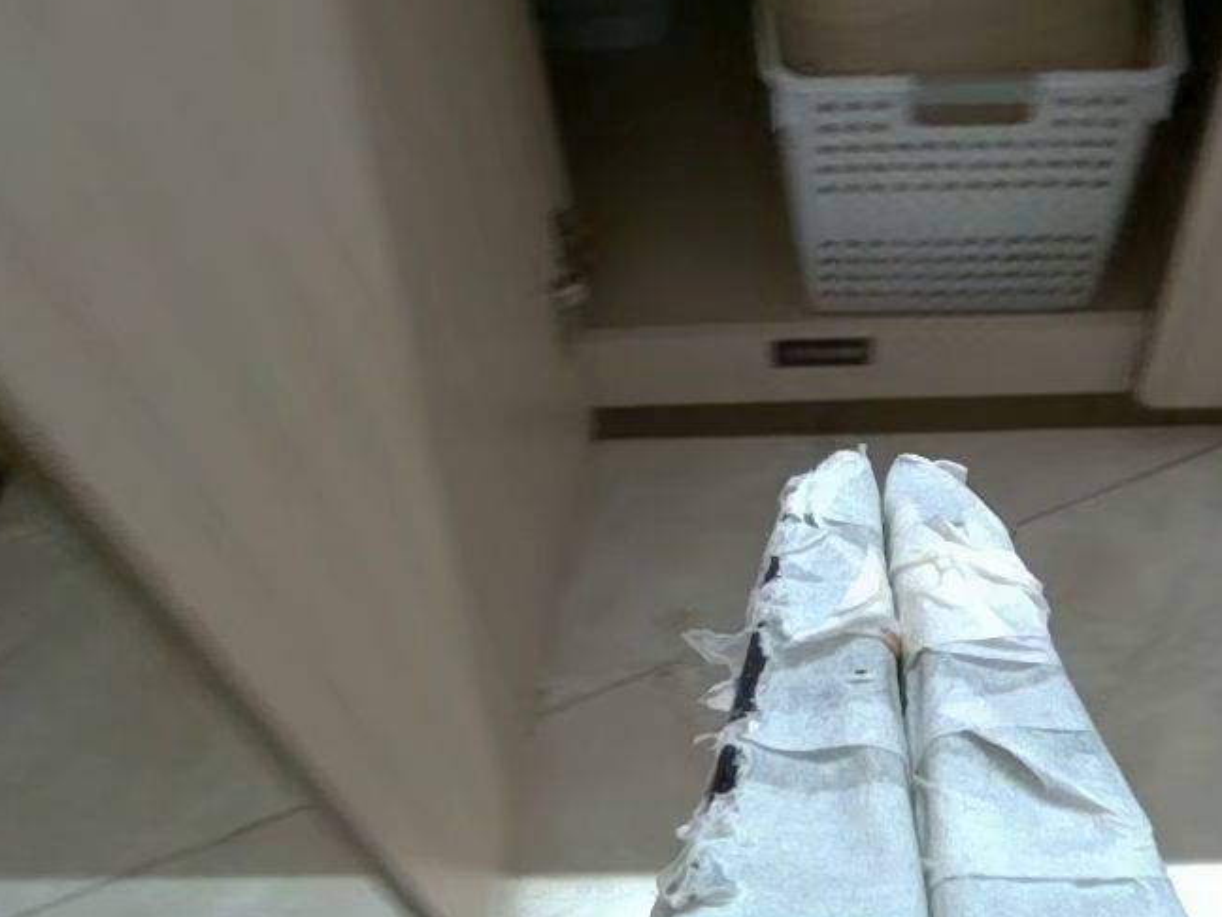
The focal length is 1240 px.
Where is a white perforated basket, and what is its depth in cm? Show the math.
Location: (955, 216)
Edges: (785, 172), (1153, 126)
Apparent size = √((1153 − 785)² + (172 − 126)²) = 371 px
Actual size ≈ 23.5 cm
Distance = focal length × actual size ÷ apparent size = 1240 × 23.5 ÷ 371 = 78.5 cm
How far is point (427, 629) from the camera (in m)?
0.587
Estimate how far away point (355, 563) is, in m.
0.506
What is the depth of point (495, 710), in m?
0.695
